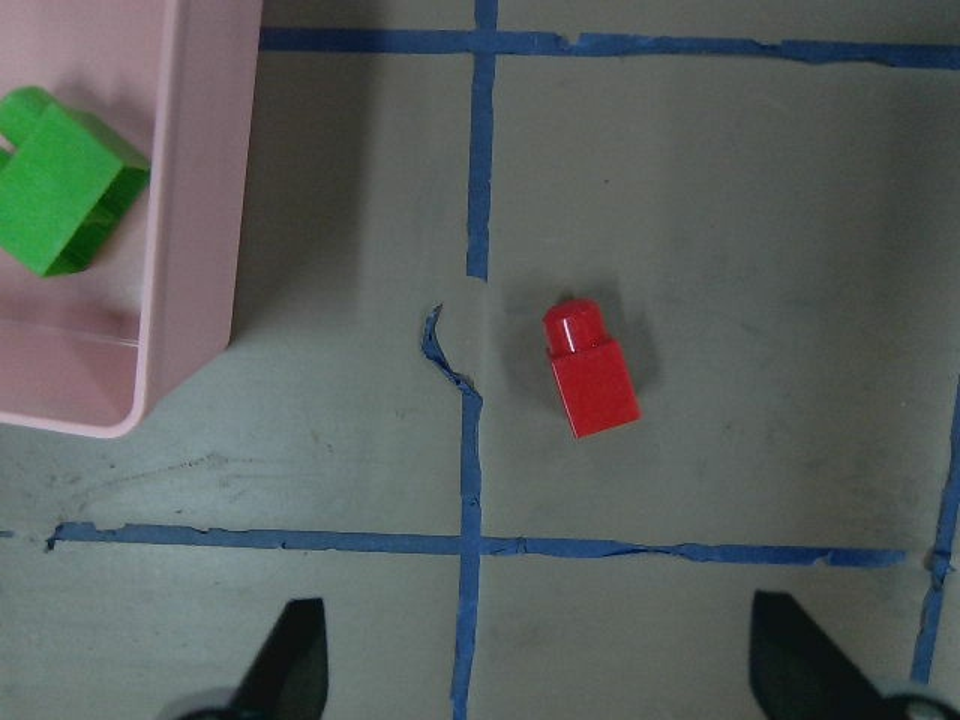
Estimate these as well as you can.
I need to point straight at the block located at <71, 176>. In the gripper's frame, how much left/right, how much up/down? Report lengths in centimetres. 18.2 centimetres to the left, 12.2 centimetres up
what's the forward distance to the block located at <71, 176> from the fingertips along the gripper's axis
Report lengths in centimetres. Roughly 13.7 centimetres
